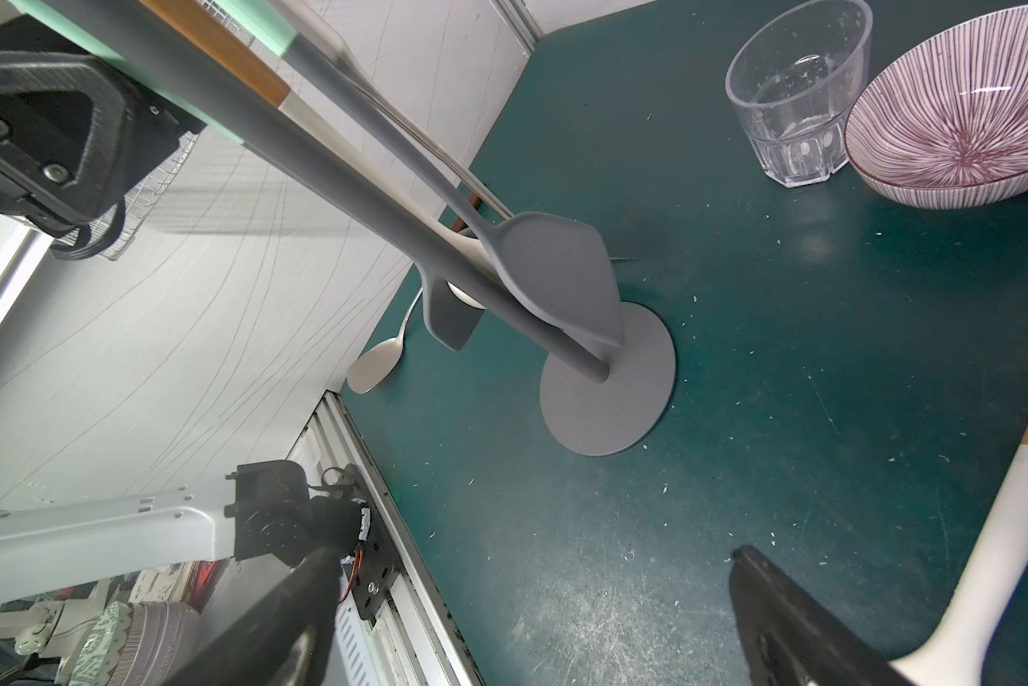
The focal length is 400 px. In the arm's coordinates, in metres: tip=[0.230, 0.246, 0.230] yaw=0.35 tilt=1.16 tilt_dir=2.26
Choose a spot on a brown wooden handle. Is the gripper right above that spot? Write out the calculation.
Brown wooden handle: at (238, 55)
Spot straight below the gripper: (749, 609)
Gap right in the picture ~ -0.081 m
Gap up in the picture ~ 0.173 m
Picture right, in the arm's axes = (cos(yaw), sin(yaw)) = (cos(0.35), sin(0.35)) = (0.939, 0.343)
Picture up, in the arm's axes = (-sin(yaw), cos(yaw)) = (-0.343, 0.939)
Move = gap right * picture right + gap up * picture up = -0.081 * (0.939, 0.343) + 0.173 * (-0.343, 0.939) = (-0.135, 0.135) m
Goal = tip + move = (0.230, 0.246) + (-0.135, 0.135) = (0.095, 0.381) m
Length of the move = sqrt((-0.135)**2 + 0.135**2) = 0.191 m
Lined up (within 0.02 m)? 0.191 >= 0.02, so no
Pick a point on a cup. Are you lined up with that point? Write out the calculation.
Cup: at (801, 67)
Spot straight below the gripper: (749, 609)
Gap right in the picture ~ 0.139 m
Gap up in the picture ~ 0.322 m
Picture right, in the arm's axes = (cos(yaw), sin(yaw)) = (cos(0.35), sin(0.35)) = (0.939, 0.343)
Picture up, in the arm's axes = (-sin(yaw), cos(yaw)) = (-0.343, 0.939)
Move = gap right * picture right + gap up * picture up = 0.139 * (0.939, 0.343) + 0.322 * (-0.343, 0.939) = (0.020, 0.350) m
Goal = tip + move = (0.230, 0.246) + (0.020, 0.350) = (0.250, 0.596) m
Length of the move = sqrt(0.020**2 + 0.350**2) = 0.351 m
Lined up (within 0.02 m)? 0.351 >= 0.02, so no
